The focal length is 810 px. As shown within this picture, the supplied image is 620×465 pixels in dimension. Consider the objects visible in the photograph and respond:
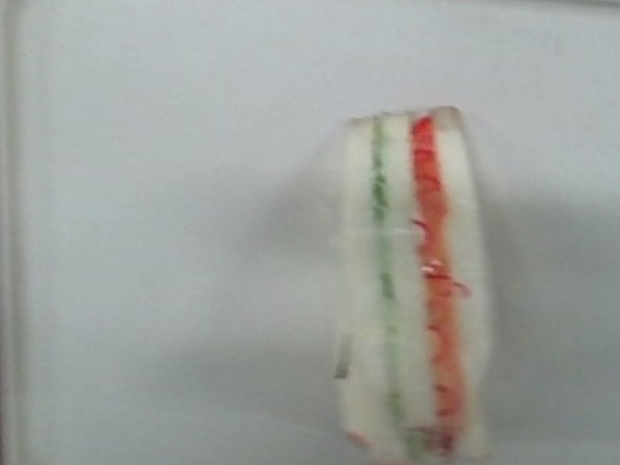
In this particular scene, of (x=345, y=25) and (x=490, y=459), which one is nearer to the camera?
(x=345, y=25)

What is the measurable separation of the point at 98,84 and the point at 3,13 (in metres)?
0.046

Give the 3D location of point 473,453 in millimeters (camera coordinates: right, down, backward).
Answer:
(69, 93, -334)

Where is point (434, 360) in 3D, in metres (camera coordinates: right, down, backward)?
(0.050, 0.051, -0.316)

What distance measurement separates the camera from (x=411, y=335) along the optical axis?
1.039 ft

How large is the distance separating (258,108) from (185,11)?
0.049 metres

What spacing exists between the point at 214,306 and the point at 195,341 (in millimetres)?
20

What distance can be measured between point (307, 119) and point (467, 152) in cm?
7.0

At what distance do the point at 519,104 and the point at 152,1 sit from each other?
0.522 ft

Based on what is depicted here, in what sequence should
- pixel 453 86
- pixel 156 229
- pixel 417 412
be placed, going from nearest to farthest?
pixel 417 412 → pixel 453 86 → pixel 156 229

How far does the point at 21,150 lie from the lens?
13.96 inches

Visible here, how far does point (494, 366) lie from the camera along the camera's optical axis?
14.48 inches

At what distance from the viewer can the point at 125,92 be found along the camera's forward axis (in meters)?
0.347

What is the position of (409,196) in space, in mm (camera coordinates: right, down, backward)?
(41, -15, -327)

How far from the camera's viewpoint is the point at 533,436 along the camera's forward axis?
1.231 ft

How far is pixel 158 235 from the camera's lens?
0.362 metres

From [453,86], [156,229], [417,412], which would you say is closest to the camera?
[417,412]

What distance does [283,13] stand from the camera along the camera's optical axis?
336 millimetres

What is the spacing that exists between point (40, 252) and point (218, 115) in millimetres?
102

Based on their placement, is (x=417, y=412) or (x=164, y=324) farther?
(x=164, y=324)

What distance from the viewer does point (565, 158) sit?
0.343 metres

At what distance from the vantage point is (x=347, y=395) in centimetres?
32.6

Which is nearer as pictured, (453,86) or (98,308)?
(453,86)
